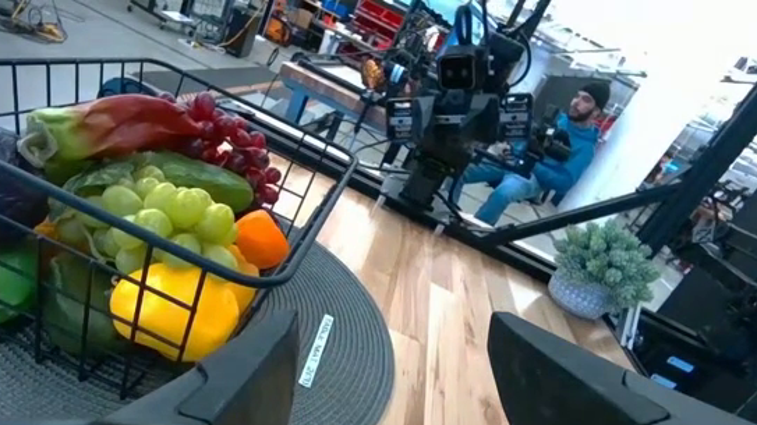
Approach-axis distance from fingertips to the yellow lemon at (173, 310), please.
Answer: Approximately 4.0 in.
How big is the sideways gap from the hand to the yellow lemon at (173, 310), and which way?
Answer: Maybe 4.1 in left.
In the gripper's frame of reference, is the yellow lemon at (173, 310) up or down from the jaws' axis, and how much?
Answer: Shift 1.8 in down.
